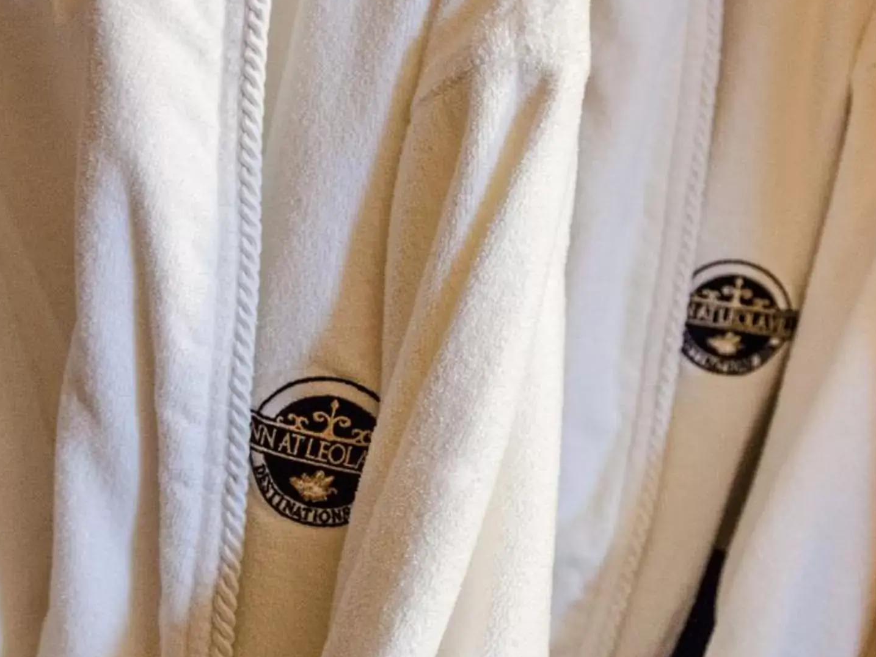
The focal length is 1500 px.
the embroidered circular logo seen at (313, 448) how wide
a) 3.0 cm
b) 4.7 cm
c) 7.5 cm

c

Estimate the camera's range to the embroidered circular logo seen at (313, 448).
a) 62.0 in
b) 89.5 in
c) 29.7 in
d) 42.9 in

c

